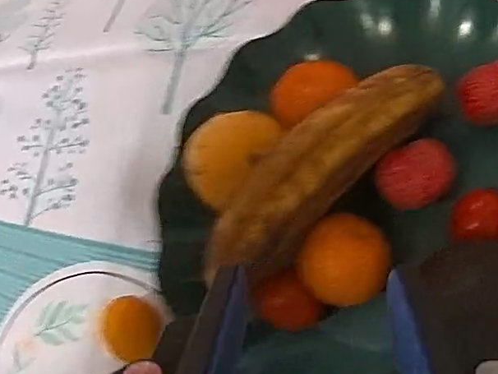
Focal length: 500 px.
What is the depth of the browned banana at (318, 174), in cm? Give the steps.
True size ≈ 3.4 cm
Edges: (279, 137), (341, 197)
Size in pixels = √((341 − 279)² + (197 − 137)²) = 86 px
Depth = focal length × true size ÷ size in pixels = 500 × 3.4 ÷ 86 = 19.8 cm
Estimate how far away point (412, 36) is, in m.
0.267
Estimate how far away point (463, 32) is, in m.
0.257
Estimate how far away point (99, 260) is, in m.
0.279
